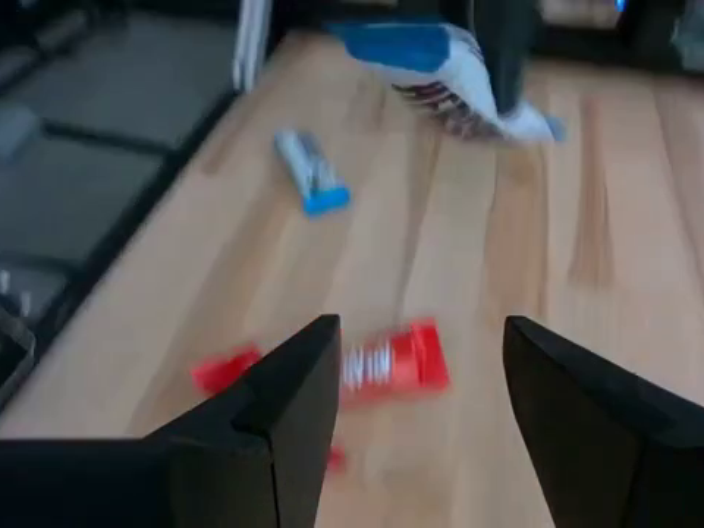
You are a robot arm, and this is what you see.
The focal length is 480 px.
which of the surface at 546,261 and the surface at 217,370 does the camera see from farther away the surface at 546,261
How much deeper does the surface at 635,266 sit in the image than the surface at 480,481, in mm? approx. 77 millimetres
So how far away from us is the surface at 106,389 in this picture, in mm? approx. 261 millimetres
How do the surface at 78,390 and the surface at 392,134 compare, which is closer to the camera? the surface at 78,390
